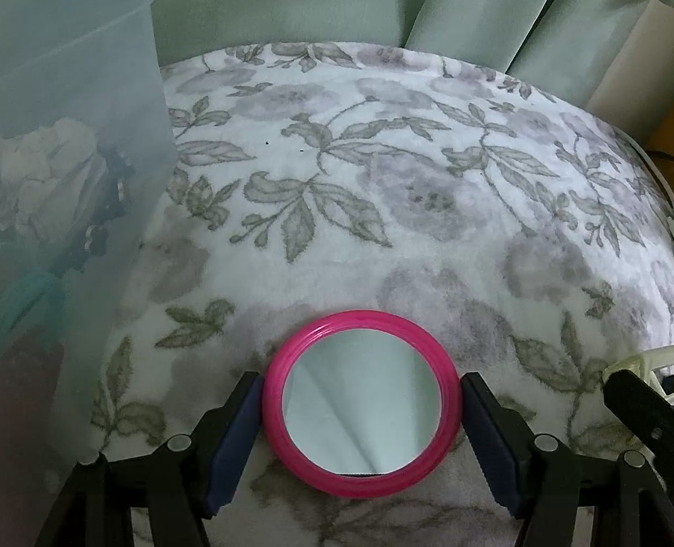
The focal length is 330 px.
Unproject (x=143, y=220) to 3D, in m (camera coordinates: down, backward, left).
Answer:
(-0.029, -0.155, 0.104)

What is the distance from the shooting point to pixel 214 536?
3.45 inches

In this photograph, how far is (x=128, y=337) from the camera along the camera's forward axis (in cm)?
12.5

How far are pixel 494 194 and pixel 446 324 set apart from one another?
95 millimetres

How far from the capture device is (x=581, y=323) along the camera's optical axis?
139mm

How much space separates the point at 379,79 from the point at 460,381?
0.795 ft

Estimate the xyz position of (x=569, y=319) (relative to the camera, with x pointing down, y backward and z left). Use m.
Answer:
(0.023, -0.140, -0.119)

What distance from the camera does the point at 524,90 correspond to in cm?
26.6

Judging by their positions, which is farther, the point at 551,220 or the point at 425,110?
the point at 425,110

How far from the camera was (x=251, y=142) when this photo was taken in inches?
7.49

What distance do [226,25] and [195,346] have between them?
28.3 cm

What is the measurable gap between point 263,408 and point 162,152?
14.6 centimetres

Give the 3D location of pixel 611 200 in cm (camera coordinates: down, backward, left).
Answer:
(-6.4, -19.7, -22.1)

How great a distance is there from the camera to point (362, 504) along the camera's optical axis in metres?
0.098

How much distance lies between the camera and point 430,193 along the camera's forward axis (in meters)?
0.175

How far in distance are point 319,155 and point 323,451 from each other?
0.154m

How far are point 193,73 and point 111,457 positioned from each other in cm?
30.0

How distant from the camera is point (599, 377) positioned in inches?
4.87

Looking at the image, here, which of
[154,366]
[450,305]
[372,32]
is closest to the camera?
[154,366]

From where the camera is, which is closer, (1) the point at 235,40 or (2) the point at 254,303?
(2) the point at 254,303

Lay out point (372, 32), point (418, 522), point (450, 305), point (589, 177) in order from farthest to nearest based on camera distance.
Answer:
1. point (372, 32)
2. point (589, 177)
3. point (450, 305)
4. point (418, 522)

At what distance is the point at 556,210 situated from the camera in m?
0.180

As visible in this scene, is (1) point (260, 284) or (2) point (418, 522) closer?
(2) point (418, 522)
